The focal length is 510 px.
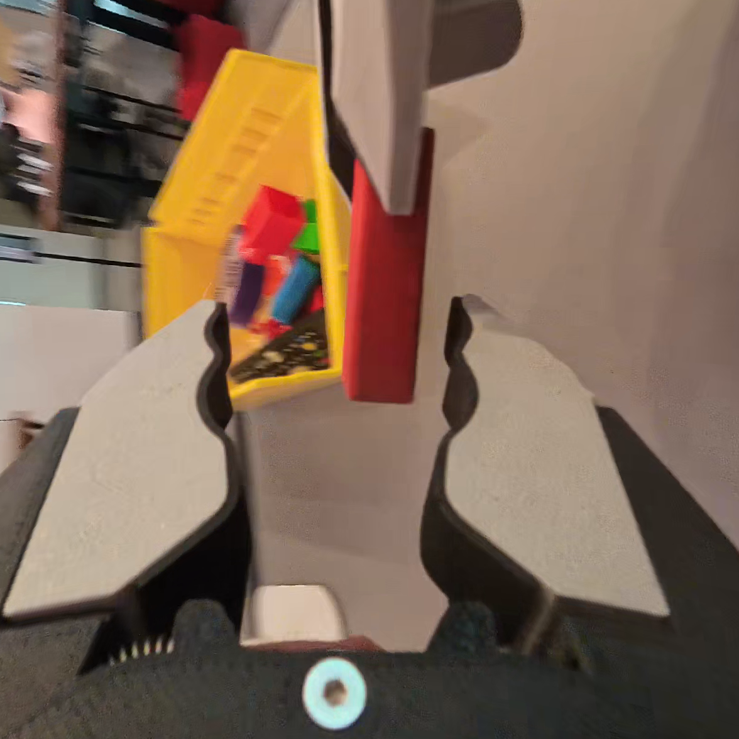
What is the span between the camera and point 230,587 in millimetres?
77

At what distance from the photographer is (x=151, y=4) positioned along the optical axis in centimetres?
264.7

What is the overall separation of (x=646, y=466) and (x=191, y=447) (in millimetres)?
71

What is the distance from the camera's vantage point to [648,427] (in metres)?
0.204

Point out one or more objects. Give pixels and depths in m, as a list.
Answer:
- red block (382, 294): 0.112 m

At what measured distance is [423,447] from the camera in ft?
1.025

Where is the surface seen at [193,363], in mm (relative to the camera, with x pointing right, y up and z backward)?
(-35, 2, -98)

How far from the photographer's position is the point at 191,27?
7.768 feet

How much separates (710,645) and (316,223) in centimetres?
35.8

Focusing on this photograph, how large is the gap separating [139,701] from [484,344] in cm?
8.3

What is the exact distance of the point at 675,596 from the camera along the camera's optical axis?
0.214ft

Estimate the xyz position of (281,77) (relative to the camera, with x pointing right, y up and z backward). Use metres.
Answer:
(-0.059, 0.193, -0.320)

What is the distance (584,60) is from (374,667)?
0.256 m

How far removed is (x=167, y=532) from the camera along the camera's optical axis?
0.068 meters

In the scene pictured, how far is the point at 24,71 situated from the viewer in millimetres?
2052
